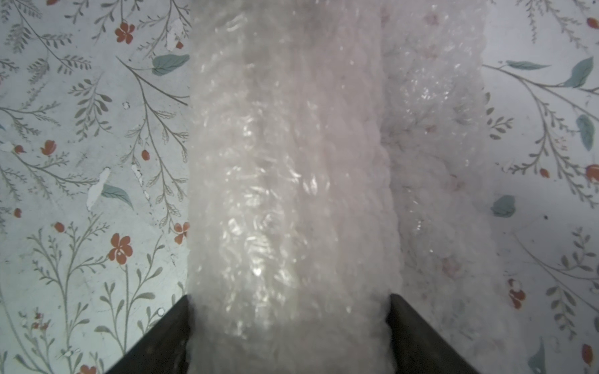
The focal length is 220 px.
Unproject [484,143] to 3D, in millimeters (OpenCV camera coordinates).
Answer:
(127, -28, 159)

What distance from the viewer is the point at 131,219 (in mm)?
158

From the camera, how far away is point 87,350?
14.7 cm

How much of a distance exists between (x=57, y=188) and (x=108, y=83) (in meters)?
0.085

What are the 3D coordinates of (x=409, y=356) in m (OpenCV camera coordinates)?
(0.039, 0.056, 0.082)

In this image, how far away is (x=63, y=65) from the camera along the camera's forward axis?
17.9cm

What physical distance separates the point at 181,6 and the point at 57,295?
22.8 cm

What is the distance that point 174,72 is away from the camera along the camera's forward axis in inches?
6.87

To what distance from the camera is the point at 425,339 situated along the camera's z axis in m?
0.072

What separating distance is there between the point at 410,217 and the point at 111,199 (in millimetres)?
214

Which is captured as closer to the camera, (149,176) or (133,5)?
(149,176)

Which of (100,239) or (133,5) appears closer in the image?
(100,239)

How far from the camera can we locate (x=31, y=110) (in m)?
0.174

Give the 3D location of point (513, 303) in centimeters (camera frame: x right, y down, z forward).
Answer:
(13.1, 6.6, 14.4)

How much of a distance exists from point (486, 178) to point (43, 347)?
31.8cm

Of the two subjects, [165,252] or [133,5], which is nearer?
[165,252]

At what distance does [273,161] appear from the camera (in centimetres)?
7.1

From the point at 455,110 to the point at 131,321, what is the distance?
26.2 centimetres

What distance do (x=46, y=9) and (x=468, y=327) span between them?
40.2 centimetres

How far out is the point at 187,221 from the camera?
0.513 feet

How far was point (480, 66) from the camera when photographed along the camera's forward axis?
0.548 feet
